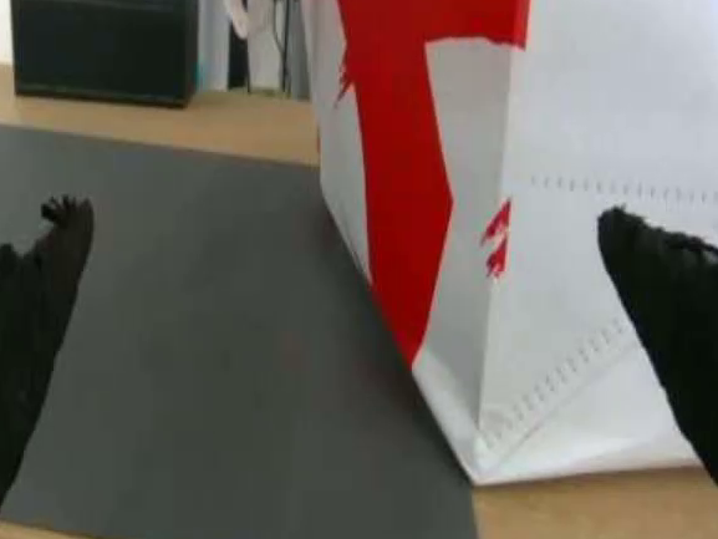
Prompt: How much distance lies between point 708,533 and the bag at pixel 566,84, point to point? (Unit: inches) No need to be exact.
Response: 6 inches

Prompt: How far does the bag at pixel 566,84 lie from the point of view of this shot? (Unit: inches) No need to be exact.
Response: 9 inches

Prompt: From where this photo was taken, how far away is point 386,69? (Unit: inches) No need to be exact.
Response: 10 inches

